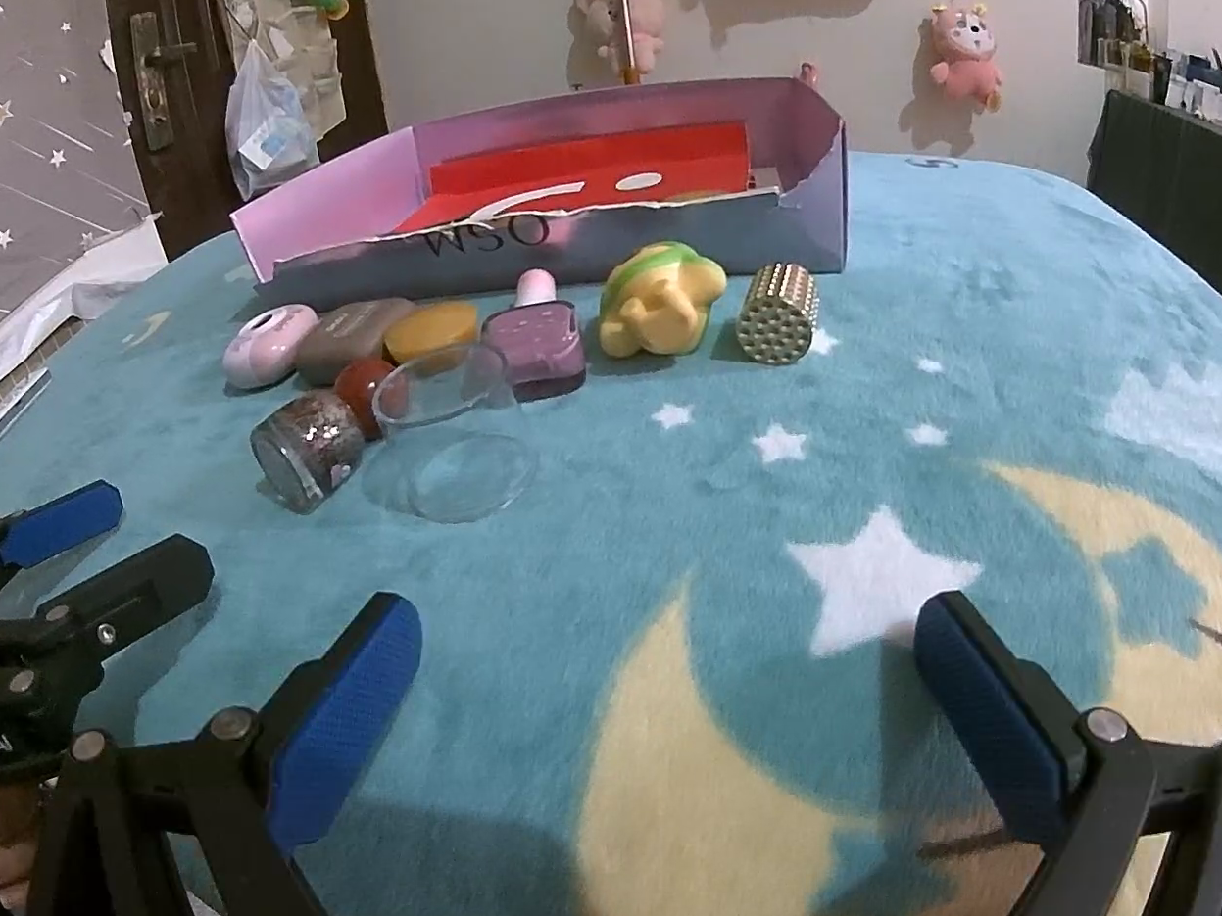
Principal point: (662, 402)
[request] position of the gold studded cylinder wrt camera, x right, y down, z forward, units cm?
[reply] 3.5, -3.3, 18.9
